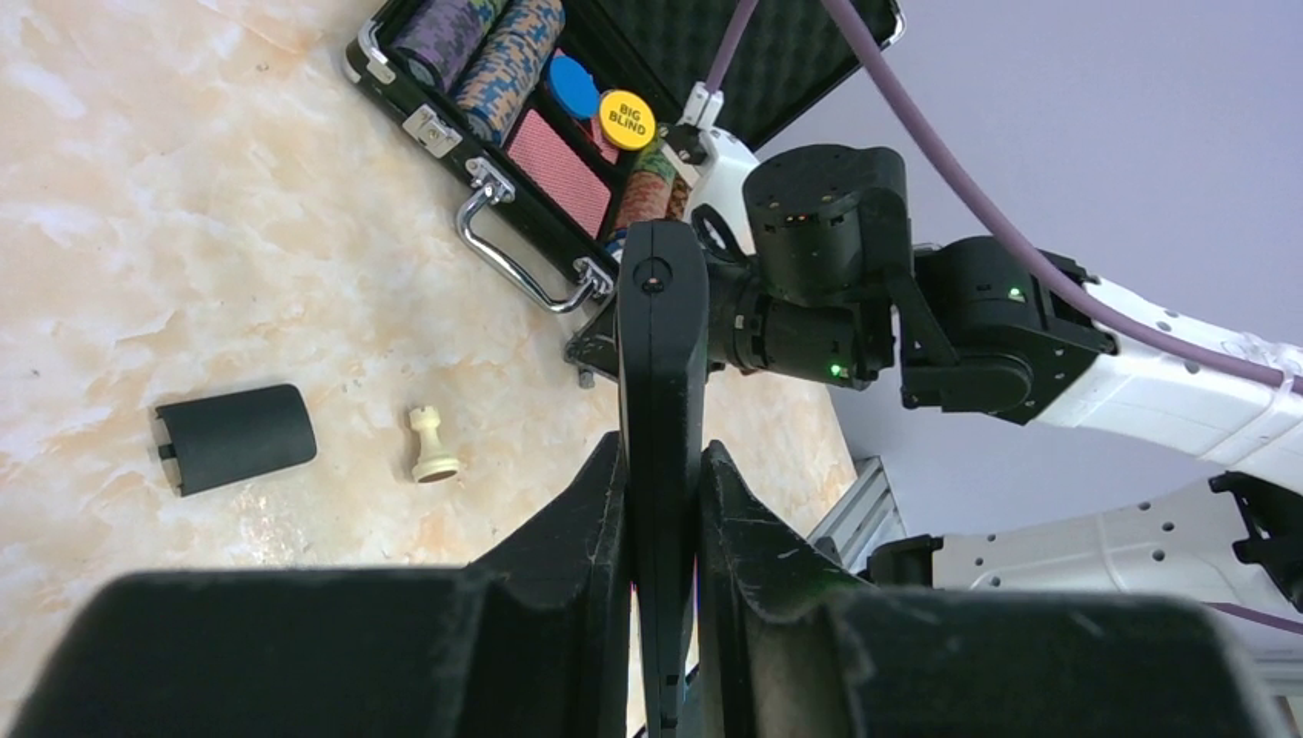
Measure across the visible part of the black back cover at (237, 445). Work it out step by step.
Actual size ≈ 3.8 cm
Endpoints: (225, 395), (246, 479)
Size in pixels = √((246 - 225)² + (479 - 395)²) = 87 px
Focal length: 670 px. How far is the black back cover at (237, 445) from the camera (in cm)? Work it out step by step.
Depth = focal length · actual size / size in pixels = 670 · 3.8 / 87 = 29.3 cm
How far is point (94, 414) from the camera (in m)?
0.25
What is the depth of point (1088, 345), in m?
0.29
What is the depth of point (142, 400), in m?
0.27
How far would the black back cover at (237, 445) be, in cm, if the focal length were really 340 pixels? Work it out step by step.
Depth = focal length · actual size / size in pixels = 340 · 3.8 / 87 = 14.9 cm
